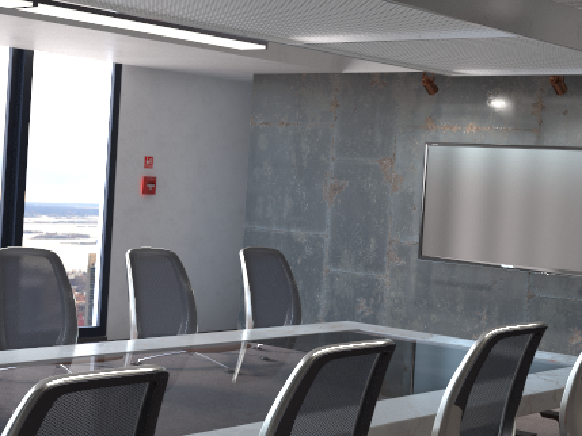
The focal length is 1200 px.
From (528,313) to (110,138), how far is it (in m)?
4.07

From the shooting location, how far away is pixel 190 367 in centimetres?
525

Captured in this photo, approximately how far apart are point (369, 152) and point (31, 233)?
299 centimetres

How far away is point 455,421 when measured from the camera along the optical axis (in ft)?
13.3

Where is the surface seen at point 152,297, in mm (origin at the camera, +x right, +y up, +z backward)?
(-747, -427, -6463)

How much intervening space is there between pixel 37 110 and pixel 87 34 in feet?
6.32

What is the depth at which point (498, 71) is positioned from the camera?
7.27m

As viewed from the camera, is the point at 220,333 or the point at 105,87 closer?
the point at 220,333

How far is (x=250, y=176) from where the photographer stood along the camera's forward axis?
1110 centimetres

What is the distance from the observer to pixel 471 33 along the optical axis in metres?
5.56

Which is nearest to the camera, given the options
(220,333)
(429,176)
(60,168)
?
(220,333)

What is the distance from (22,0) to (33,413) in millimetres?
4274

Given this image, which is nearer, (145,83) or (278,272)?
(278,272)

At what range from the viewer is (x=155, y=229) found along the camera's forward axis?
11449 millimetres

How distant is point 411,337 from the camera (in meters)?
6.80

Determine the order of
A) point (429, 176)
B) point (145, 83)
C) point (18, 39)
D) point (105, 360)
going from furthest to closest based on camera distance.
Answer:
1. point (145, 83)
2. point (429, 176)
3. point (18, 39)
4. point (105, 360)

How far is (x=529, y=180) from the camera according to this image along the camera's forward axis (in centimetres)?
924

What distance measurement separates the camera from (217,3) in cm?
501

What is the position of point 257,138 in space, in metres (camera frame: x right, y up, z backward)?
(-0.31, 0.73, -11.06)

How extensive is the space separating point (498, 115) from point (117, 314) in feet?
13.1

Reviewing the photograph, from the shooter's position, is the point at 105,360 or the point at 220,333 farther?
the point at 220,333

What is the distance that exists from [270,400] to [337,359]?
1.27 meters

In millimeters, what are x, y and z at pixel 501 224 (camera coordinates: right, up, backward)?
(1608, -44, -9379)
